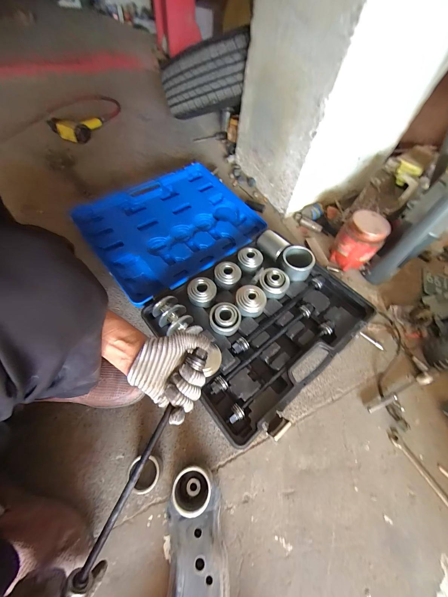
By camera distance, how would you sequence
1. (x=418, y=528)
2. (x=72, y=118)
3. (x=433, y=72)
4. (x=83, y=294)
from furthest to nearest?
1. (x=72, y=118)
2. (x=433, y=72)
3. (x=418, y=528)
4. (x=83, y=294)

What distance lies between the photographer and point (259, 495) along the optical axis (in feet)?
1.522

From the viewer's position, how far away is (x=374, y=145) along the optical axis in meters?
0.786

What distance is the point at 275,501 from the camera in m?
0.460

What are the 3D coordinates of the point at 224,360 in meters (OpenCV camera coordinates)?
(0.000, 0.147, 0.562)

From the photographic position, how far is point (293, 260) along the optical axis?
27.93 inches

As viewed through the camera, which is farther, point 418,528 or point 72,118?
point 72,118

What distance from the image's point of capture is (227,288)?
0.655m

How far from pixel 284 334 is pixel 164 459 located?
15.17 inches

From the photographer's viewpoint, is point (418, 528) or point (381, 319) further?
point (381, 319)

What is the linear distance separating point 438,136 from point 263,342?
1193mm

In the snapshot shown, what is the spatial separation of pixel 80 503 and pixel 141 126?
140.0cm

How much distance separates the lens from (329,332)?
59.8 centimetres

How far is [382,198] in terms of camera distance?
78.5 cm

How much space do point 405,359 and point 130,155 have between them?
1210 mm

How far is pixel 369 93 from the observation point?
25.73 inches

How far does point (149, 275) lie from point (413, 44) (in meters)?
0.906

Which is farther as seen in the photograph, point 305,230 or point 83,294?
point 305,230

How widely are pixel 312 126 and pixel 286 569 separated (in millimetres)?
974

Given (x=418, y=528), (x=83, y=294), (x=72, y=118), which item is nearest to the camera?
(x=83, y=294)

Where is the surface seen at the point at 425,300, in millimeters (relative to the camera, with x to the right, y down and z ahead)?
(599, 5, 698)

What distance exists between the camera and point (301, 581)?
0.409 meters

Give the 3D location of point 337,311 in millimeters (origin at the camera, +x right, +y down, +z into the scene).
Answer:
(301, 36, 624)
